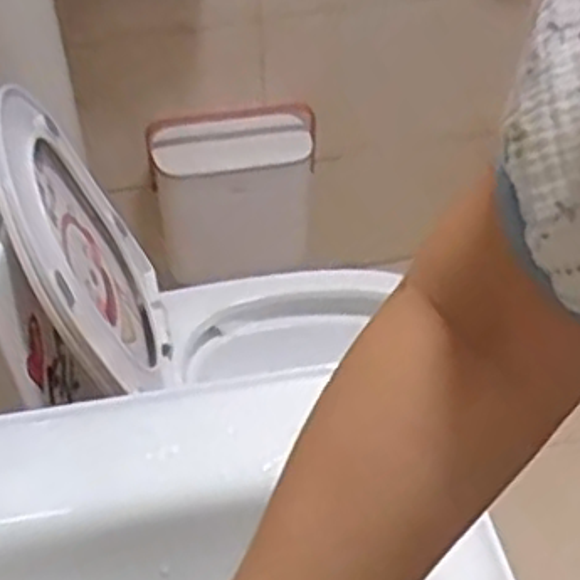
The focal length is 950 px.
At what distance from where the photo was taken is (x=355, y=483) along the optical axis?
36.1cm

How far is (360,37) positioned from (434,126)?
281 millimetres

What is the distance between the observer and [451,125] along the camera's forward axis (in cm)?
186.0

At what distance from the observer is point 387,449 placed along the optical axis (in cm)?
36.1

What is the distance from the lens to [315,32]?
62.66 inches

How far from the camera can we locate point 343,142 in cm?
173.9

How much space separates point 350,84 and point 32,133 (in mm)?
756

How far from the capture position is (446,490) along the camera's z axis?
364 millimetres

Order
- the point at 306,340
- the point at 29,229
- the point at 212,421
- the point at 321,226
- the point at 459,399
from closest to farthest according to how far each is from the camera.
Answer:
the point at 459,399
the point at 212,421
the point at 29,229
the point at 306,340
the point at 321,226

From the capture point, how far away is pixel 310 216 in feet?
5.79

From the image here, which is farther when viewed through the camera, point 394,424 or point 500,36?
point 500,36

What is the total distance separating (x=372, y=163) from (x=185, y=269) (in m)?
0.41

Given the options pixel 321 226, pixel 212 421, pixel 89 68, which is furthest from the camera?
pixel 321 226

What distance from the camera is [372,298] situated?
1.44 metres

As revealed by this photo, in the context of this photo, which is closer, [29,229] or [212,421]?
[212,421]

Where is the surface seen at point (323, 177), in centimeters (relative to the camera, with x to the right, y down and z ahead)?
(6.0, -20.5, 173.3)

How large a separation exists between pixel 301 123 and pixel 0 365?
86.1 centimetres

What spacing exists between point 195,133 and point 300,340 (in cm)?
43.5

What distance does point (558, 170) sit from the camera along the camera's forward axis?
0.29 meters

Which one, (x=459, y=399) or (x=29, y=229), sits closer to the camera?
(x=459, y=399)

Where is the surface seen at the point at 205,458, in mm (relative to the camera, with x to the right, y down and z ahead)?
(-57, 113, 634)

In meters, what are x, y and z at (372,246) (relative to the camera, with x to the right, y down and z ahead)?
(0.159, -0.085, 1.859)

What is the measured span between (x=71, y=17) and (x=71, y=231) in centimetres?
54.9
